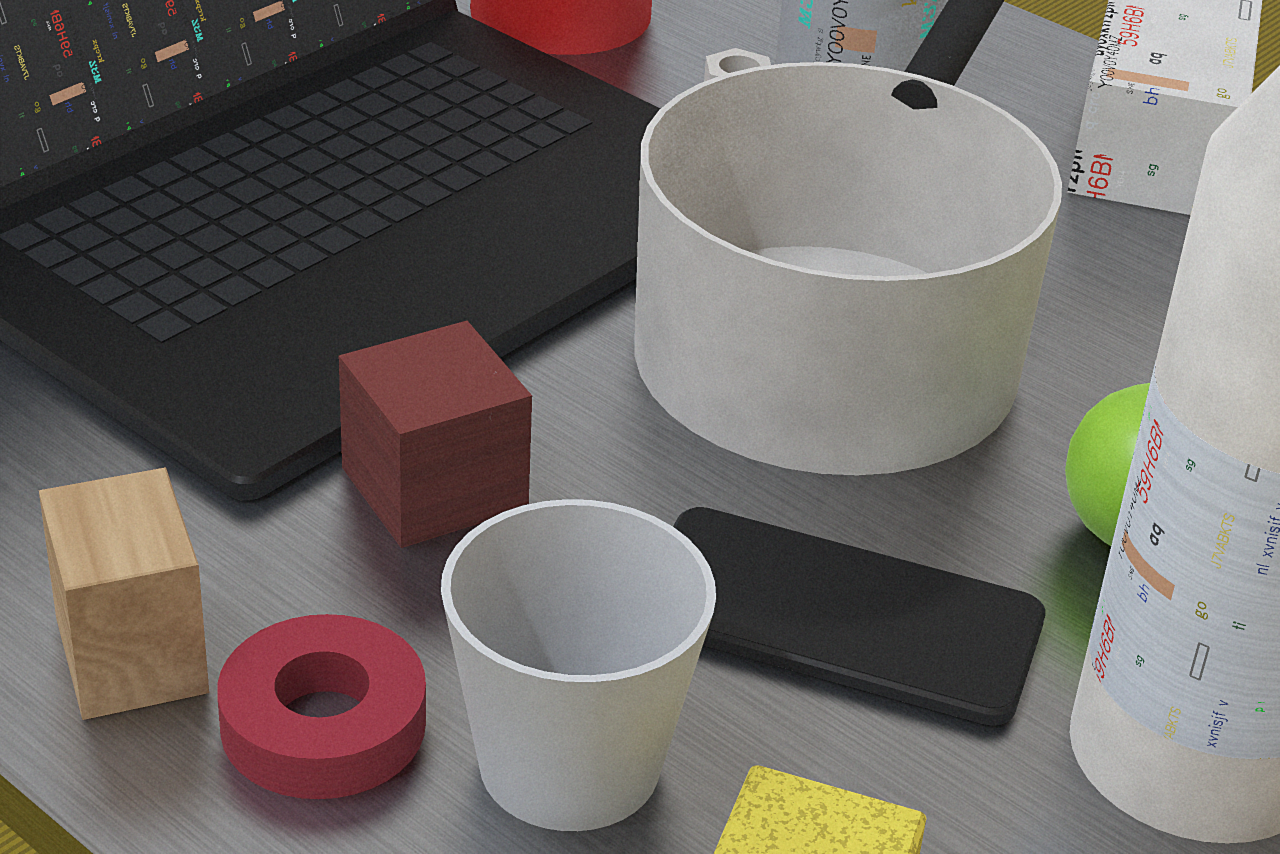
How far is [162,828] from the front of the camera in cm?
73.4

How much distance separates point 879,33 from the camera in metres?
1.083

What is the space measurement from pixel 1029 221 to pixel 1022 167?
0.075ft

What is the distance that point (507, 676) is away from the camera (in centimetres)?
69.1

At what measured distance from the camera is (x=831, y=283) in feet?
2.770

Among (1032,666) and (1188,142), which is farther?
(1188,142)

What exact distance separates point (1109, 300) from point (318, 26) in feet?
1.338

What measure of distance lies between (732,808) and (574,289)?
295mm

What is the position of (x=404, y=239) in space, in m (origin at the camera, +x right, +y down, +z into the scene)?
(-0.104, -0.083, 0.999)

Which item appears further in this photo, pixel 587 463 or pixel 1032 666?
pixel 587 463

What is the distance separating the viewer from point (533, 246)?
100.0 centimetres

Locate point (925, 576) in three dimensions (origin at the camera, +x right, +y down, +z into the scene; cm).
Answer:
(10.7, 5.6, 84.2)

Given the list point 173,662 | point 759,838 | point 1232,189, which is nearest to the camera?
point 1232,189

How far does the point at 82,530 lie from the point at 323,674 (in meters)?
0.096

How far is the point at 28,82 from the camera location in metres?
1.001

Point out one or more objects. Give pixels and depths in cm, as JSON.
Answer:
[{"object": "cup", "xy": [575, 621], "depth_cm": 77.2}, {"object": "block", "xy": [125, 592], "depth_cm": 74.4}]

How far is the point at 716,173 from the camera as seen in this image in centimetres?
98.6

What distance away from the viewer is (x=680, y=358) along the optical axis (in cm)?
90.5
